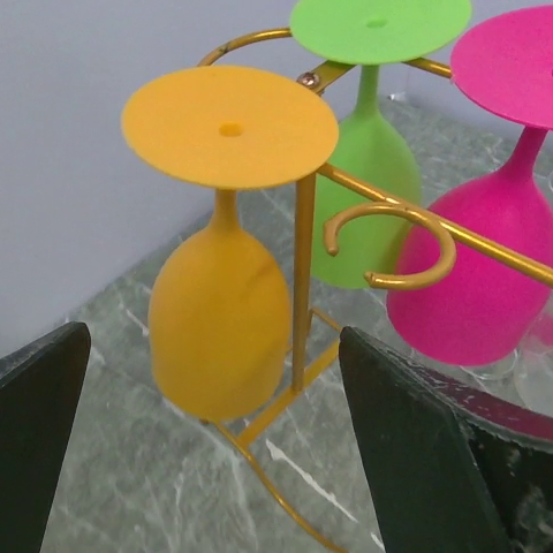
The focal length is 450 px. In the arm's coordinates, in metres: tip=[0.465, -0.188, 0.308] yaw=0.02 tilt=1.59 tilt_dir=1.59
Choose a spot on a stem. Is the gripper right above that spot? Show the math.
Stem: at (520, 166)
Where the gripper would land: (263, 537)
Offset right in the picture ≈ 0.128 m
Offset up in the picture ≈ 0.079 m
Picture right, in the arm's axes = (cos(yaw), sin(yaw)) = (cos(0.02), sin(0.02)) = (1.000, 0.020)
Picture up, in the arm's axes = (-sin(yaw), cos(yaw)) = (-0.020, 1.000)
Move = offset right · picture right + offset up · picture up = 0.128 · (1.000, 0.020) + 0.079 · (-0.020, 1.000) = (0.126, 0.082) m
New position = tip + move = (0.465, -0.188) + (0.126, 0.082) = (0.591, -0.106) m
Length of the move = √(0.126² + 0.082²) = 0.150 m
Lined up (within 0.02 m)? 0.150 ≥ 0.02, so no
